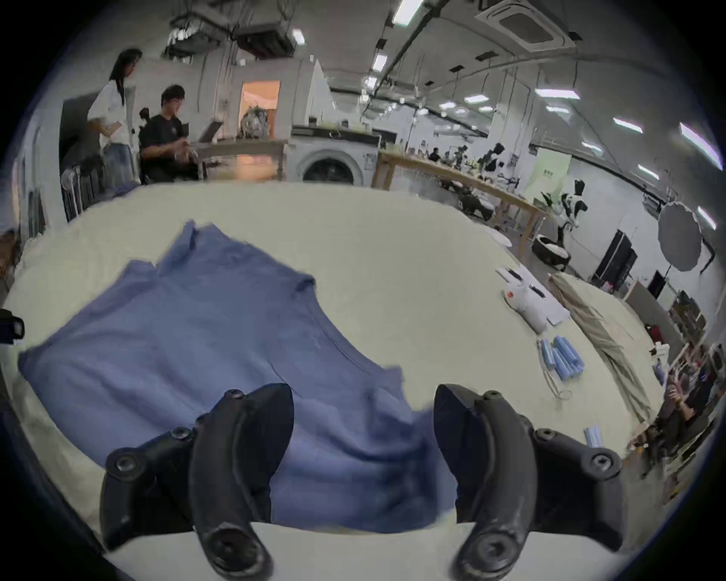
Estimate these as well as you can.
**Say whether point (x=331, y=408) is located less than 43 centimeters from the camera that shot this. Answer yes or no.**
yes

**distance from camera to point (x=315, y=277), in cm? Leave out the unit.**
34.5

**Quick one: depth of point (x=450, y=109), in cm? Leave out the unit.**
520.6

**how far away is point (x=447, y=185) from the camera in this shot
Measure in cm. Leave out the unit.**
565.8

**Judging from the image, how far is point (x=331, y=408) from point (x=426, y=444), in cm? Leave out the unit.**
9.9

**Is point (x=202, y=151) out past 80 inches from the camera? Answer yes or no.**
no

